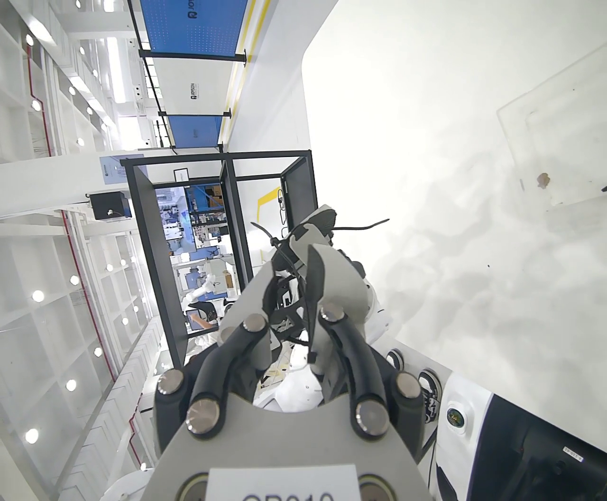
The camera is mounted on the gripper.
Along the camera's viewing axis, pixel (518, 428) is 46.4 centimeters out.
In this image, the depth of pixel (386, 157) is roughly 34.9 centimeters.
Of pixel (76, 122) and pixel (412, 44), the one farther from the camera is pixel (76, 122).
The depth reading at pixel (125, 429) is 343.7 centimeters.
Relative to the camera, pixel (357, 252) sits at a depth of 46.3 centimeters.
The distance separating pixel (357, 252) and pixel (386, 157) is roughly 19.1 centimeters.
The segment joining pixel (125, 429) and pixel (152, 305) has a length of 224.1 centimeters.
